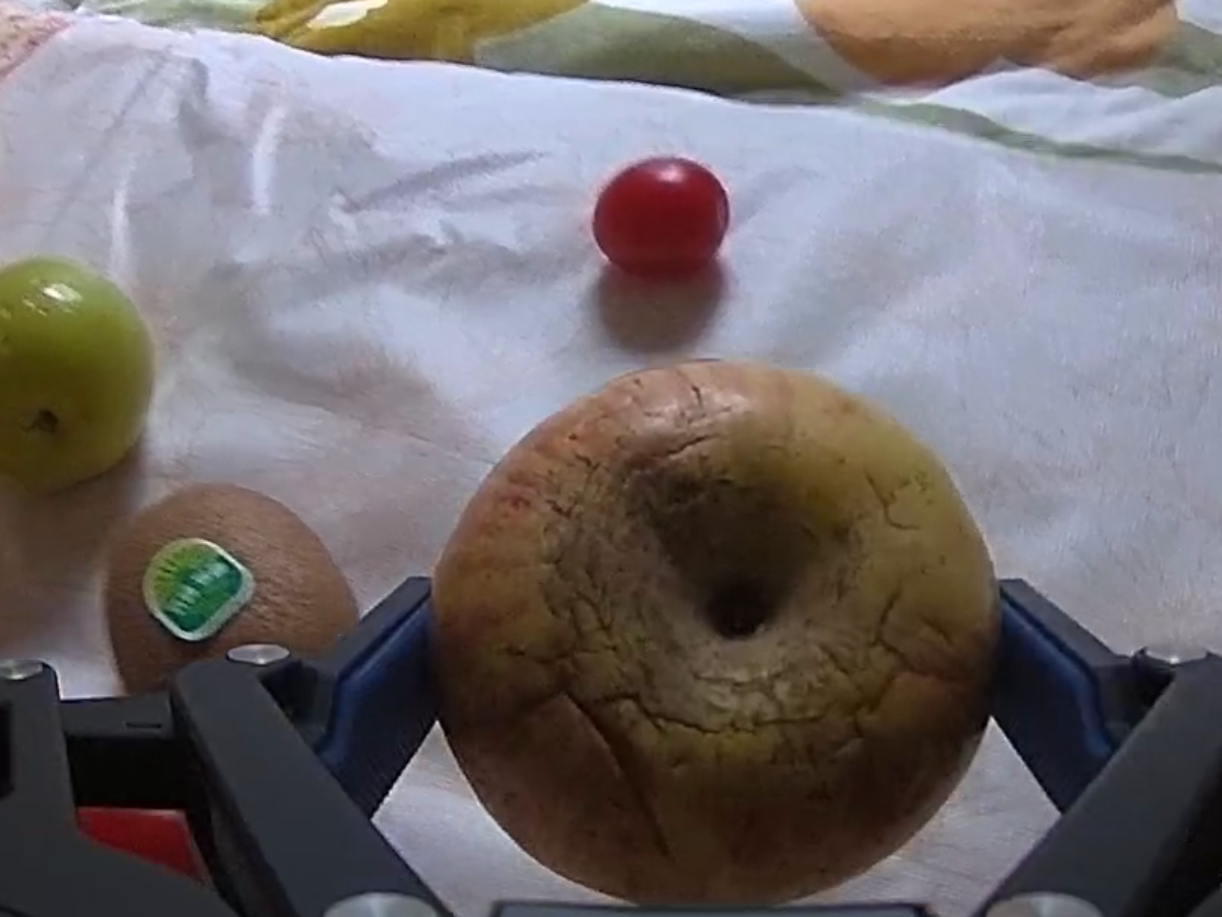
If the items were listed from top to bottom as they appear in the image, would the apple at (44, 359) come before the red cherry tomato at (666, 208)?
=> no
Does hugging the left side of the frame give more or less clearance from the apple than hugging the right side?
=> less
In OpenGL-style texture coordinates with v = 0 at the bottom of the image, which has the smaller v, the red cherry tomato at (666, 208) or the brown fruit at (716, 604)?
=> the brown fruit
If you listed the objects in the order a Hebrew reader scans a line, which comes first, the apple or the red cherry tomato at (666, 208)?
=> the red cherry tomato
Which of the brown fruit at (716, 604) or the apple would a ball rolled straight from the camera at constant speed take longer to hit, if aimed at each in turn?
=> the apple
If a loop walks image rows from top to bottom, which of the apple or the brown fruit at (716, 604) does it hit first?
=> the apple
